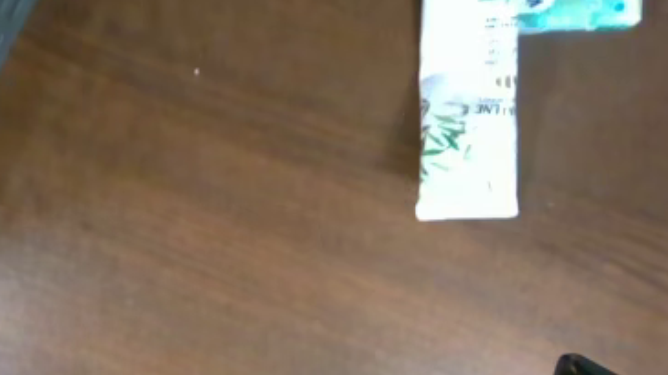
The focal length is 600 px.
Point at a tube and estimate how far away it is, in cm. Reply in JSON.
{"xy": [471, 6], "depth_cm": 33.1}
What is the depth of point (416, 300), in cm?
38.2
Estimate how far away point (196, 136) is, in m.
0.38
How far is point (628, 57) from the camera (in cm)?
37.3
